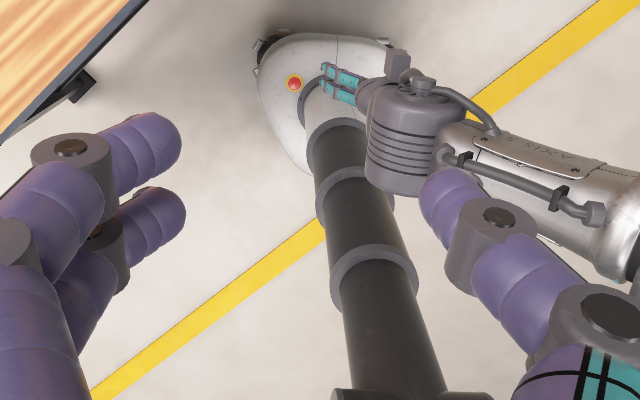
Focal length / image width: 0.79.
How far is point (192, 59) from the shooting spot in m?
1.560

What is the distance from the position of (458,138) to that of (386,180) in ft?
0.183

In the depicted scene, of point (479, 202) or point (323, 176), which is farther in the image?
point (323, 176)

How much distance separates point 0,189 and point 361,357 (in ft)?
5.447

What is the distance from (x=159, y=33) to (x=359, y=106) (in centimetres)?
128.1

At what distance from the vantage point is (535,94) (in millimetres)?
1660

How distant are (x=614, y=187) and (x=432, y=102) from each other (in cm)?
11.4

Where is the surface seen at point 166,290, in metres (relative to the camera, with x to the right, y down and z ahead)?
(-0.581, 0.343, 1.934)

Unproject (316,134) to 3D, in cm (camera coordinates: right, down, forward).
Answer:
(-0.7, -13.5, 105.0)

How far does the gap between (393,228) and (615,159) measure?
1.427 metres

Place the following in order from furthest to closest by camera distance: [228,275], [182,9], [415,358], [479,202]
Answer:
1. [228,275]
2. [182,9]
3. [415,358]
4. [479,202]

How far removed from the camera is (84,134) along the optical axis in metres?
0.077

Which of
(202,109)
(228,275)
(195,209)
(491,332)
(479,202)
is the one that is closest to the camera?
(479,202)

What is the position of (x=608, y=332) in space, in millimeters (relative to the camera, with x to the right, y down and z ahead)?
(35, 16, 61)

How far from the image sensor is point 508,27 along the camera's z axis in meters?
1.562

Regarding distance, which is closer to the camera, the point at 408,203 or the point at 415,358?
the point at 415,358

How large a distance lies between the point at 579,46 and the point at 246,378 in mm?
1754

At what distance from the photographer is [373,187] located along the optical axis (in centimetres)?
81.1

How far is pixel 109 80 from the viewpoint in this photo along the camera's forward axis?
5.171ft

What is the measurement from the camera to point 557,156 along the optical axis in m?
0.275

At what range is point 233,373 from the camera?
2.137 m

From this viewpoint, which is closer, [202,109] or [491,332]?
[202,109]

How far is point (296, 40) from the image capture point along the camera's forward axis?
1314 millimetres
